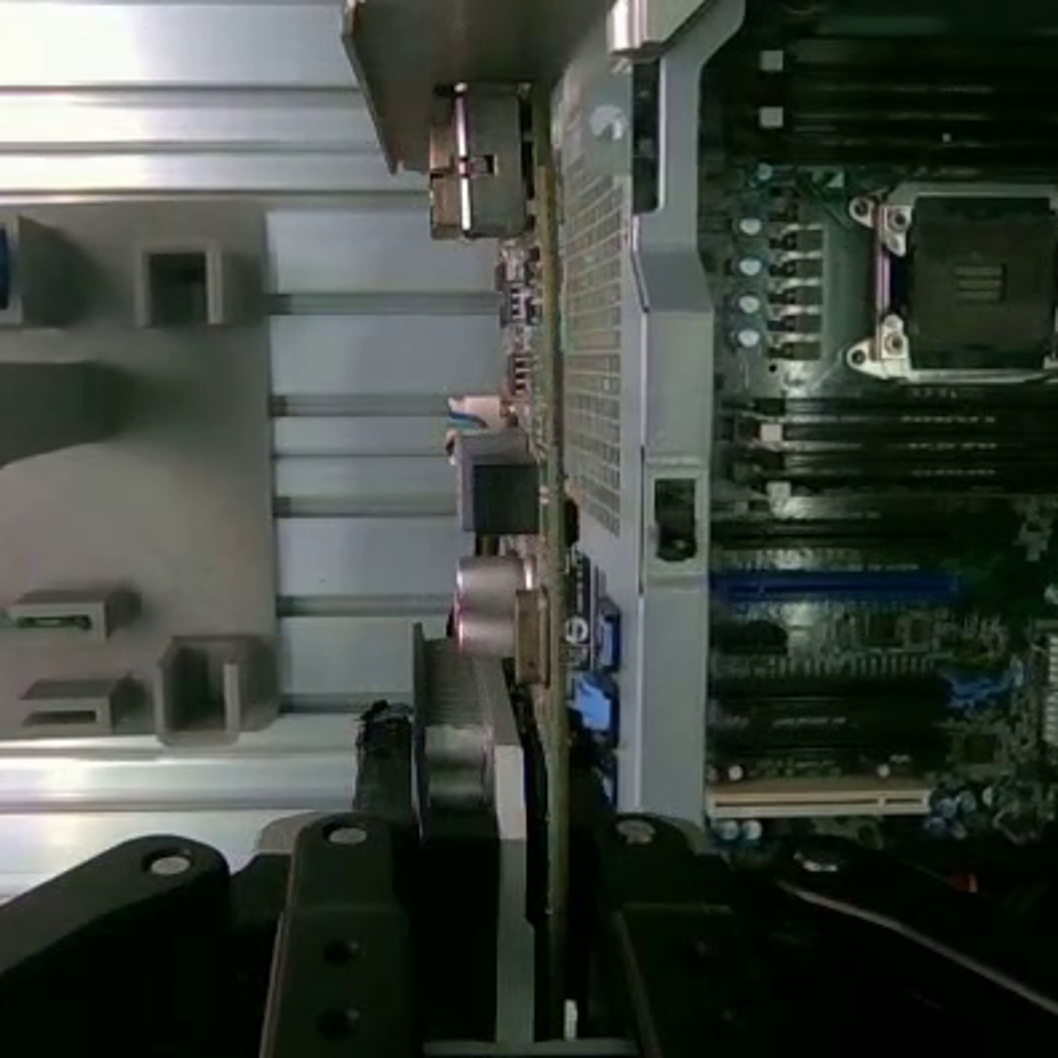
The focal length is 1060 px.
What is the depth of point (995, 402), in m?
0.401
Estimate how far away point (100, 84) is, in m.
0.403
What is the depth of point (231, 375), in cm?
40.7
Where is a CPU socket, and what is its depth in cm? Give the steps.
Pixel: (979, 260)
Edges: (972, 381), (975, 186)
Span in the image = sqrt((975 - 972)^2 + (381 - 186)^2) = 195 px
Physical span ≈ 7.4 cm
Depth = focal length * physical span / span in the image = 1060 * 7.4 / 195 = 40.2 cm
